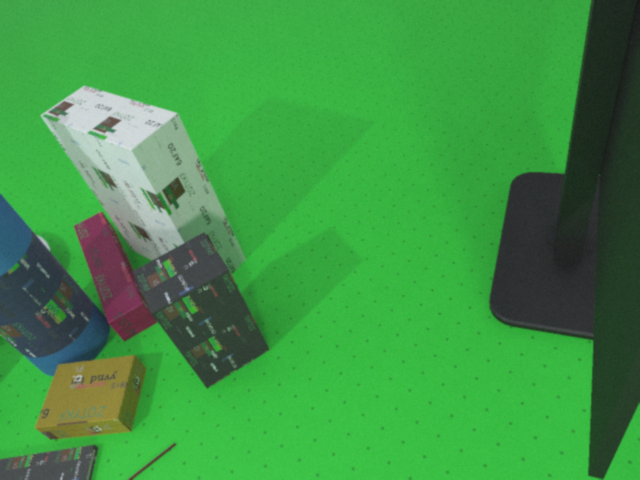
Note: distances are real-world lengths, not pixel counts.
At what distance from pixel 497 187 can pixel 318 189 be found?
0.226 metres

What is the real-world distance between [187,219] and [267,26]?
2.225 feet

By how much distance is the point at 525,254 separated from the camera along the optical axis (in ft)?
1.840

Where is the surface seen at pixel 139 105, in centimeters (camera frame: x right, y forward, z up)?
(-17.7, 52.9, 13.2)

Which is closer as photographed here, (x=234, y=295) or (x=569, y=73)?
(x=234, y=295)

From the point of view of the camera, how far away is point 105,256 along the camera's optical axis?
0.653 m

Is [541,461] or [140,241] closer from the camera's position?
[541,461]

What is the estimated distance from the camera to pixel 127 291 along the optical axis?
0.604m

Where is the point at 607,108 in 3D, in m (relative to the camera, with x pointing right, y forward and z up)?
(0.219, 0.410, 0.100)

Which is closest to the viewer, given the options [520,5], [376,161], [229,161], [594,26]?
[594,26]

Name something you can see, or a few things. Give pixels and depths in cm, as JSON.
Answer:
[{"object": "box", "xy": [201, 309], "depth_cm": 47.4}]

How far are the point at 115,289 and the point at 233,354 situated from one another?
0.176 metres

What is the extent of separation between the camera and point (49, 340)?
549 mm

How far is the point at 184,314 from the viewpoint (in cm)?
46.7

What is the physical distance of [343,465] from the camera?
462 mm

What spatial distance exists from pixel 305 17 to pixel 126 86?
0.379 m

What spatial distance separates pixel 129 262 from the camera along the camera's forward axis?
68.8 cm

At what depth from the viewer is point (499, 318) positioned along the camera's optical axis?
20.44 inches
